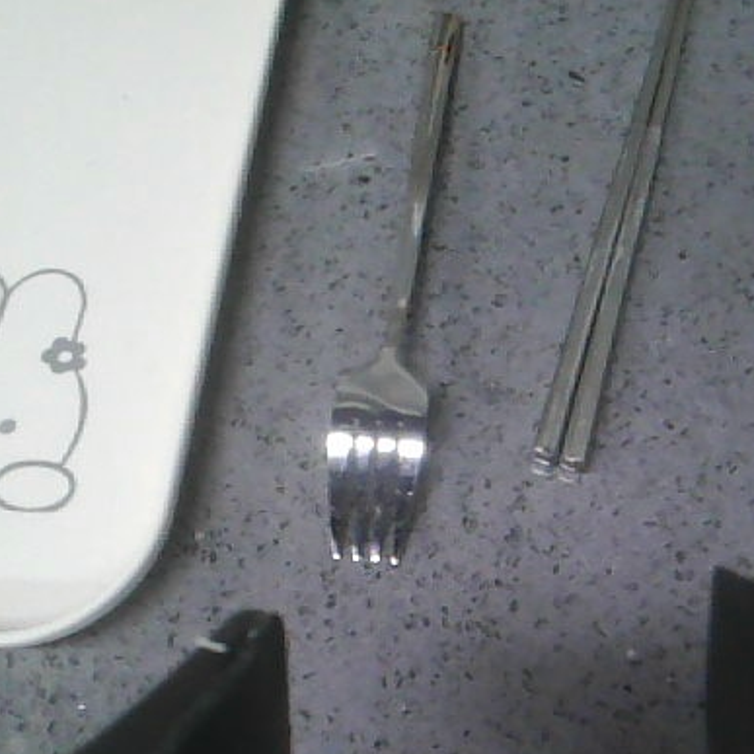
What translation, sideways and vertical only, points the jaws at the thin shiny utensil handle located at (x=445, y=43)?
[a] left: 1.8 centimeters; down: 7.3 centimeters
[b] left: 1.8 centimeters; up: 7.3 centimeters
b
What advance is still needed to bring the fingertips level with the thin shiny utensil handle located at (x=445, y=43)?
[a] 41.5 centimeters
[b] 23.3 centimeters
b
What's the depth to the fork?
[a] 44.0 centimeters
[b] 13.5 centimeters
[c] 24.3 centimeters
c
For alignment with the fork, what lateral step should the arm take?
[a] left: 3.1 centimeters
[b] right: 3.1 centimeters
a
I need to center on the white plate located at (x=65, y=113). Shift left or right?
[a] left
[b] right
a
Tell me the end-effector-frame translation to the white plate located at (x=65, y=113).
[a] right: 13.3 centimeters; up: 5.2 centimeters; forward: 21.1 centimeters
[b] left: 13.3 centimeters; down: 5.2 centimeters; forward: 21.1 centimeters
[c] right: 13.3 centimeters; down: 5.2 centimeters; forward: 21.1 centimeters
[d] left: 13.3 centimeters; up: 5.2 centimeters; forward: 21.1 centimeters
d
